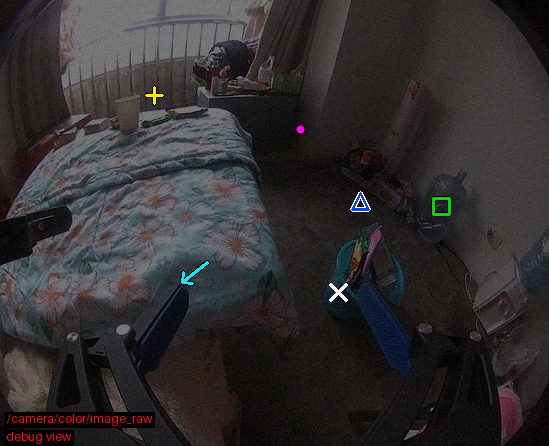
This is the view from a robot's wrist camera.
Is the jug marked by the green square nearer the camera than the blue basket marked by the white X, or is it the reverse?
The blue basket.
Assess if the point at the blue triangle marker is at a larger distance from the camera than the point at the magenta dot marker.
Nope.
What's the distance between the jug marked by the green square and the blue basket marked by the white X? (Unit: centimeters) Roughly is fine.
91 centimeters.
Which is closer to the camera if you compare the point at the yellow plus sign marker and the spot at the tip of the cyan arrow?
The spot at the tip of the cyan arrow.
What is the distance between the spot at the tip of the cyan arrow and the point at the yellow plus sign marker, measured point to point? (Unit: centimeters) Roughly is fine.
248 centimeters.
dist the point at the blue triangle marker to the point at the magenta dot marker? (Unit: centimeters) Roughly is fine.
67 centimeters.
